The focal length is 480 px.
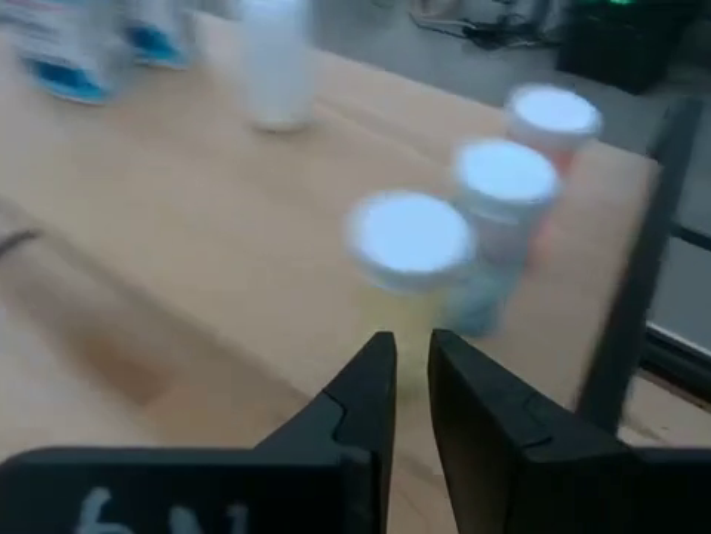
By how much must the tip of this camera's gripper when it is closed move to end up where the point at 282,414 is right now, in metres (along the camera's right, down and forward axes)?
(-0.057, 0.070, 0.186)

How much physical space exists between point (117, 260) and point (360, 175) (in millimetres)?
104

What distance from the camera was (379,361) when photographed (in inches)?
3.44

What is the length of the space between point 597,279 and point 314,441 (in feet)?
0.485

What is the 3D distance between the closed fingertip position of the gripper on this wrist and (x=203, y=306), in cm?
8.4

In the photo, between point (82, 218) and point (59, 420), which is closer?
point (82, 218)

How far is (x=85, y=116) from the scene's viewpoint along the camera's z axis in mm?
239

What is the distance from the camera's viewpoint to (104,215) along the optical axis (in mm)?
192

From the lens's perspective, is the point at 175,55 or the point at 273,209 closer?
the point at 273,209

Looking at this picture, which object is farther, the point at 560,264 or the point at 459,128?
the point at 459,128

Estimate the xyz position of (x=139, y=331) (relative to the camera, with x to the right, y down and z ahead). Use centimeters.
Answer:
(-14.7, 4.4, 33.2)

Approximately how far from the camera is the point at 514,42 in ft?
7.740

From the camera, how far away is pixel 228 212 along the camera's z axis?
195mm

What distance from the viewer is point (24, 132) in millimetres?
228

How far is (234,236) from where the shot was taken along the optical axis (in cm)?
18.6

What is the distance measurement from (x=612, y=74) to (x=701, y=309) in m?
1.212

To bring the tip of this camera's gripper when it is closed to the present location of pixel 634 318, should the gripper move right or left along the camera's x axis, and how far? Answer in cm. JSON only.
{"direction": "right", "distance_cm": 8.2}

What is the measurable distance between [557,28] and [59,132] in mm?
2654

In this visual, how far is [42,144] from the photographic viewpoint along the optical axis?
8.74 inches

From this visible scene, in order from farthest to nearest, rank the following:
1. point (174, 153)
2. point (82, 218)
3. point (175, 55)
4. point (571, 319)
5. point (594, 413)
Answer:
point (175, 55), point (174, 153), point (82, 218), point (571, 319), point (594, 413)

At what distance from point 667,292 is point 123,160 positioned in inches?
57.72

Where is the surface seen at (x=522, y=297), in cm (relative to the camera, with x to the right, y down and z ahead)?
(5.8, 1.1, 16.6)

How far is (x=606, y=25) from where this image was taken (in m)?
1.942

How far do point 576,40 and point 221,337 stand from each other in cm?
236.3

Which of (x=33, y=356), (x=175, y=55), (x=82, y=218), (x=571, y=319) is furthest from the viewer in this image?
(x=33, y=356)

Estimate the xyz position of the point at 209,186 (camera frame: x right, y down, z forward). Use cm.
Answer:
(-6.2, -3.4, 20.7)

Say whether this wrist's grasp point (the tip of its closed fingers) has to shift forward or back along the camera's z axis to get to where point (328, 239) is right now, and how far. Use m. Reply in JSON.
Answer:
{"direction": "forward", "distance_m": 0.078}
